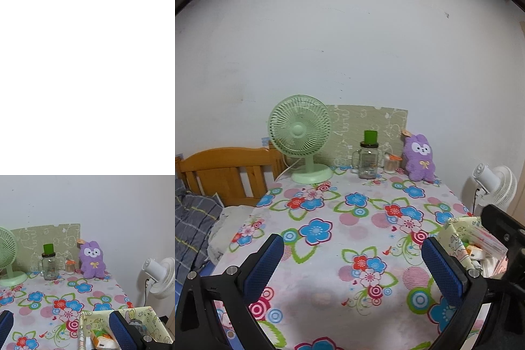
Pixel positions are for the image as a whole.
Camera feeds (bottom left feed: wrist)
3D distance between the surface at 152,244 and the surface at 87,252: 52.1 centimetres
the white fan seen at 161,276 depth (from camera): 70.7 centimetres
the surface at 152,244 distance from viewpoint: 85.1 centimetres
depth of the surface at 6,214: 60.8 centimetres
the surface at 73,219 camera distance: 70.8 centimetres
